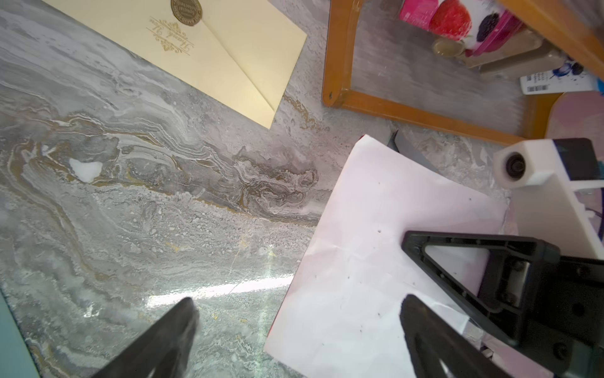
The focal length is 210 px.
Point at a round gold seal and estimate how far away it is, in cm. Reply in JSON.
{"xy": [189, 13], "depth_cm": 19.0}
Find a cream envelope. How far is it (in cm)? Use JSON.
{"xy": [233, 55], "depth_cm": 20.9}
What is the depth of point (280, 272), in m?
0.268
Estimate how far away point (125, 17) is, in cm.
17.3
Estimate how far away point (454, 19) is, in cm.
22.5
